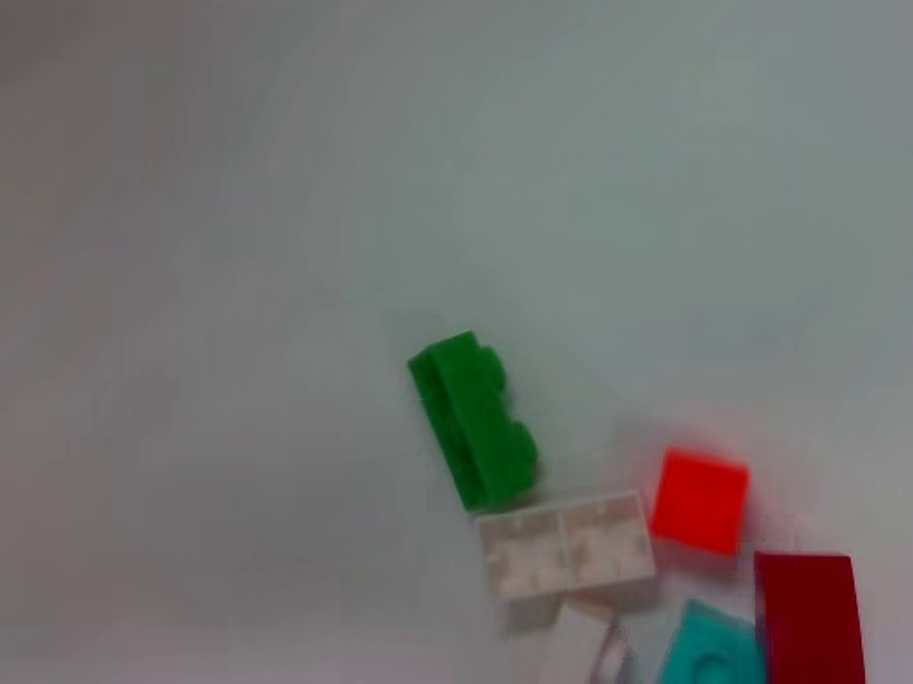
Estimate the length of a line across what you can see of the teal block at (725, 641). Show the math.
True span ≈ 1.5 cm
Opposite edges: (671, 641), (757, 641)
Apparent span = 757 - 671 = 86 px
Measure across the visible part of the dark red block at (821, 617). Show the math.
True span ≈ 1.7 cm
Opposite edges: (757, 617), (858, 617)
Apparent span = 858 - 757 = 101 px
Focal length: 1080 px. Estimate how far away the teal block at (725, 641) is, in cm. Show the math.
Distance from the camera = focal length · true span / apparent span = 1080 · 1.5 / 86 = 18.8 cm
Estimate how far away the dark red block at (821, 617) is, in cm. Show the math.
Distance from the camera = focal length · true span / apparent span = 1080 · 1.7 / 101 = 18.2 cm
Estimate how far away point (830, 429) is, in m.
0.201
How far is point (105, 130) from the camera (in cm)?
22.3
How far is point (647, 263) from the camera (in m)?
0.207
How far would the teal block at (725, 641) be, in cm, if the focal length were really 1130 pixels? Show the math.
Distance from the camera = focal length · true span / apparent span = 1130 · 1.5 / 86 = 19.7 cm
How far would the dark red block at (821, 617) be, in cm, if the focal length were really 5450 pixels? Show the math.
Distance from the camera = focal length · true span / apparent span = 5450 · 1.7 / 101 = 91.7 cm
